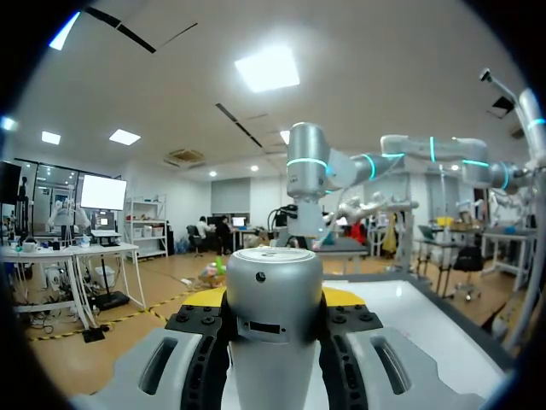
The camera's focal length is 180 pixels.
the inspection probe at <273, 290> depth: 0.07m
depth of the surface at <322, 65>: 1.45m
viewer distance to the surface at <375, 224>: 4.81m
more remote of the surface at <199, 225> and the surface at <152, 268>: the surface at <199, 225>
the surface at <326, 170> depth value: 0.43m
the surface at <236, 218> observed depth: 5.77m
